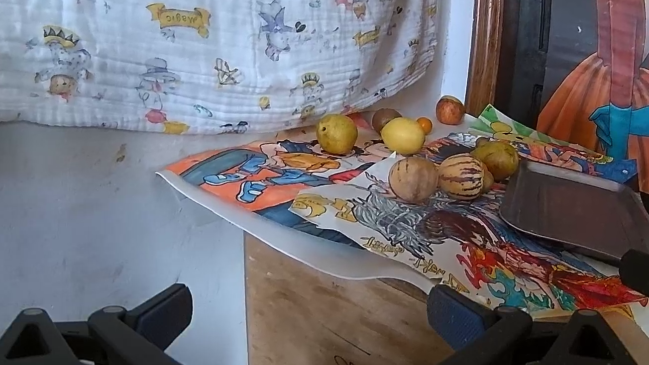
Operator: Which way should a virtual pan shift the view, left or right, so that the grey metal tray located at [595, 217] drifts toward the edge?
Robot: left
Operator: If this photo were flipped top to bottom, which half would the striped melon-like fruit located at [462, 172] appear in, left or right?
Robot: right
